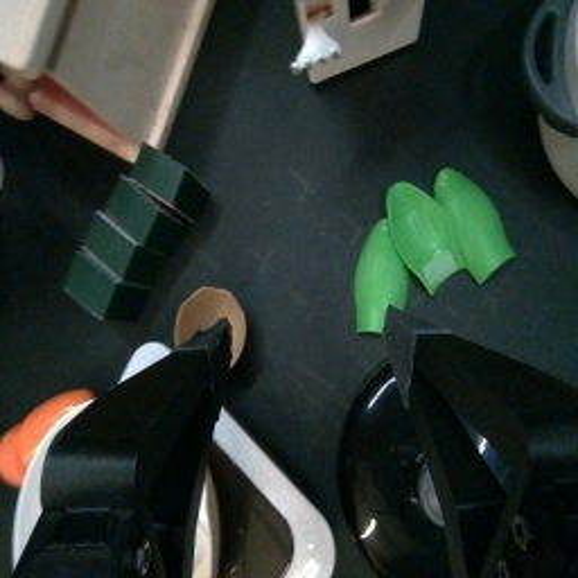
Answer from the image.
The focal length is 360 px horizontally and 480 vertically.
What's the range from the camera to the green pods at (418, 238)? Reply in plain English.
Roughly 21.3 cm from the viewpoint.

Does pixel (281, 511) appear closer to the camera than pixel (109, 380) in this picture?
yes

Distance between the green pods at (418, 238) and pixel (281, 511) please
Reply in plain English.
Roughly 14.3 cm.

which of pixel (186, 274) and pixel (418, 533) does the camera see from farther away
Reply in plain English.
Probably pixel (186, 274).

Need depth of pixel (436, 292) from the camera. Reply in plain English.
It's about 21.9 cm away.

distance from camera to pixel (378, 265)? Reply in plain English.
Pixel (378, 265) sits about 22.0 cm away.

depth from camera for pixel (434, 147)
Reply in plain English.
23.0 cm from the camera.

